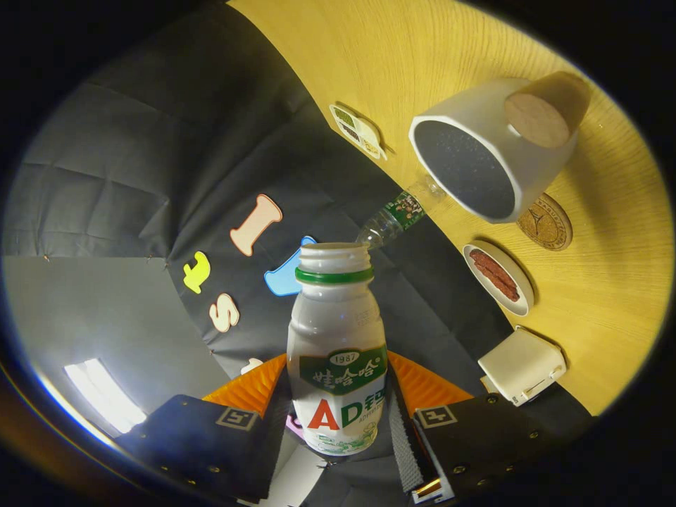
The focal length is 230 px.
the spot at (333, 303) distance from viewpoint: 10 cm
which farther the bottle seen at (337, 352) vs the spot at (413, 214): The spot at (413, 214)
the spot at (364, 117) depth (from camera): 35 cm
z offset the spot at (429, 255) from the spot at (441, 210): 23 cm
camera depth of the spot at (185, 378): 99 cm
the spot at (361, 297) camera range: 10 cm
